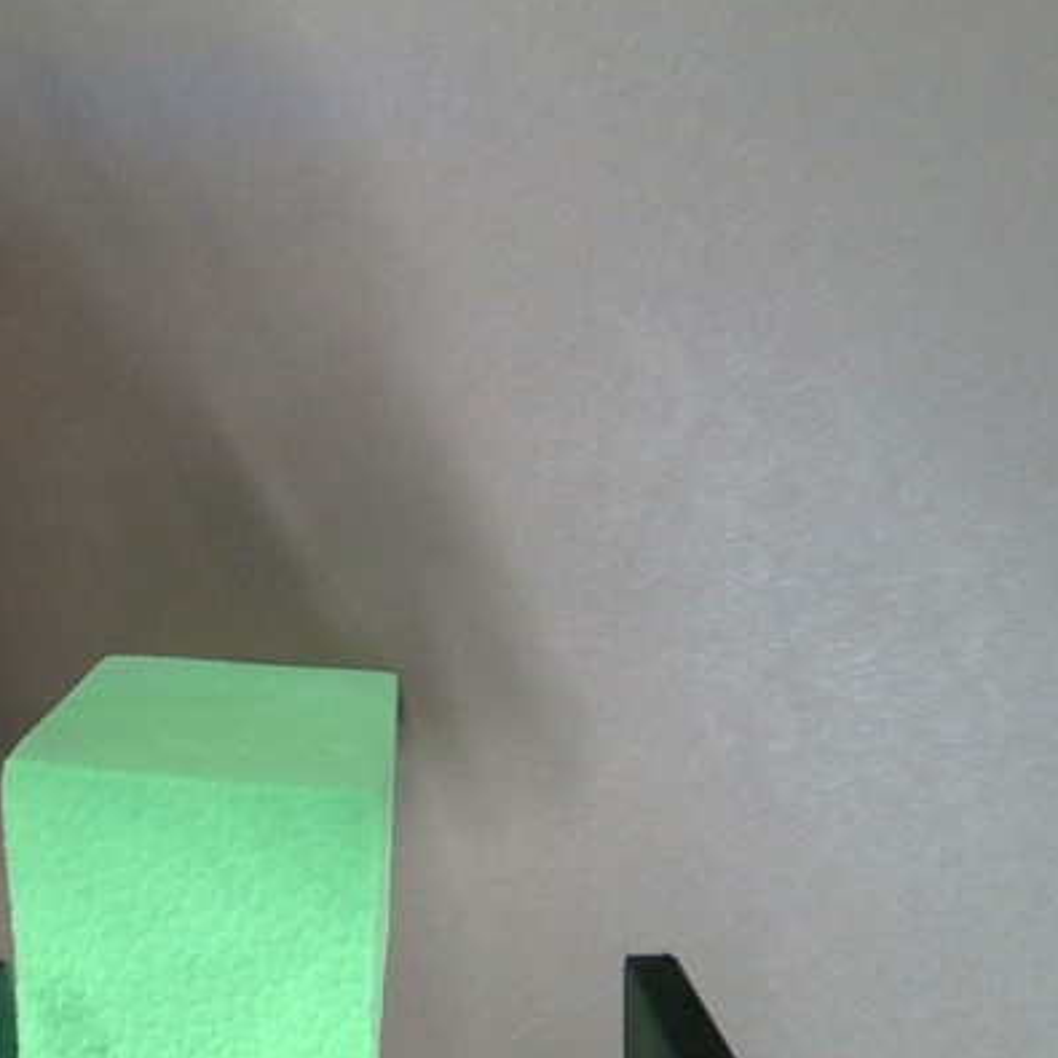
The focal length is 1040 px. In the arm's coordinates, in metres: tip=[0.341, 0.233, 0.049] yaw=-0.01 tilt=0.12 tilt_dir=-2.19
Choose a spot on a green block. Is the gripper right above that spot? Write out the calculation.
Green block: pixel (210, 885)
Going straight down, the gripper lands at: (320, 970)
Offset right in the image ≈ -0.016 m
Offset up in the image ≈ 0.017 m
Image right, in the arm's axes = (cos(yaw), sin(yaw)) = (cos(-0.01), sin(-0.01)) = (1.000, -0.010)
Image up, in the arm's axes = (-sin(yaw), cos(yaw)) = (0.010, 1.000)
Move = offset right × image right + offset up × image up = -0.016 × (1.000, -0.010) + 0.017 × (0.010, 1.000) = (-0.016, 0.017) m
New position = tip + move = (0.341, 0.233) + (-0.016, 0.017) = (0.325, 0.250) m
Length of the move = √((-0.016)² + 0.017²) = 0.023 m
Lined up (within 0.02 m)? 0.023 ≥ 0.02, so no
